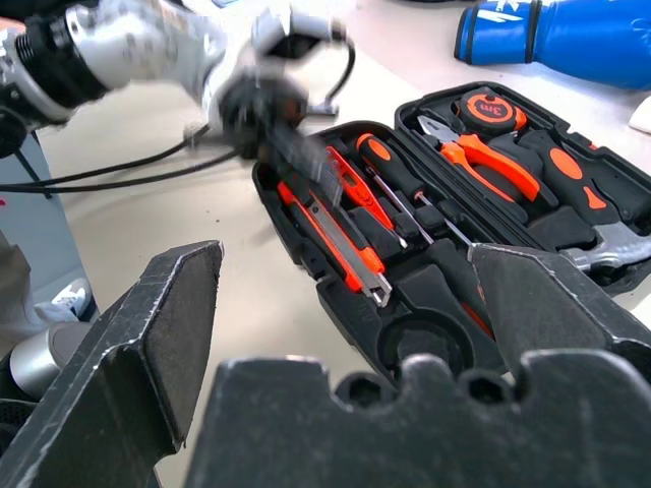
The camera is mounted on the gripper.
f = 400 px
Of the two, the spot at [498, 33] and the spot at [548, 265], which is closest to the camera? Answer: spot at [548, 265]
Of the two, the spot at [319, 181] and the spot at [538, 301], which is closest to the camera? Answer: spot at [538, 301]
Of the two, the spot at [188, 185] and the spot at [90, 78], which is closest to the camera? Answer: spot at [90, 78]
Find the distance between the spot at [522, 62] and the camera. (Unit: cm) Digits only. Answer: 45.6
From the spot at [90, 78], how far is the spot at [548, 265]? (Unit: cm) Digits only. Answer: 32.3
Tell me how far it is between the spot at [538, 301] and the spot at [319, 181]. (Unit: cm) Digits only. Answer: 21.6
